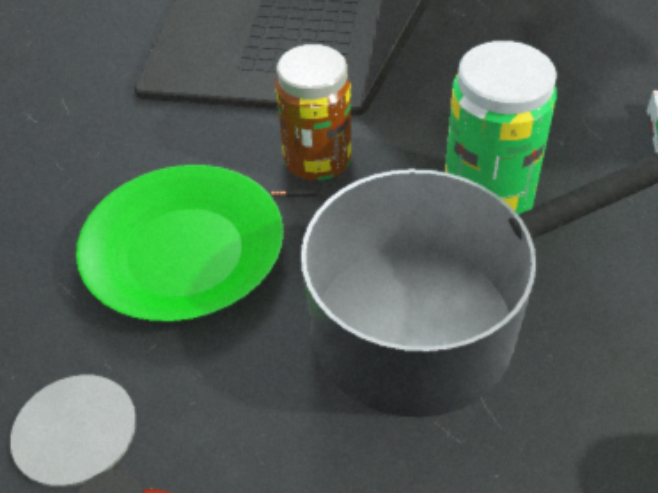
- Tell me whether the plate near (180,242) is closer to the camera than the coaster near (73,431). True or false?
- False
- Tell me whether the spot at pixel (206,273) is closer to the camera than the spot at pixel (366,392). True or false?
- False
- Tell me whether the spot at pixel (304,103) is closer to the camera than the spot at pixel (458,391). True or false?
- False
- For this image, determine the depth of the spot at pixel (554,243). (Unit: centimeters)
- 73.4 cm
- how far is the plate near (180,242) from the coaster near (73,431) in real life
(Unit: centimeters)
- 19.1 cm
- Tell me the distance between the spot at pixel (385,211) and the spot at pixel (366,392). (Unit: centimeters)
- 15.5 cm
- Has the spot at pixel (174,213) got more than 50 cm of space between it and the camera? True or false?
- True
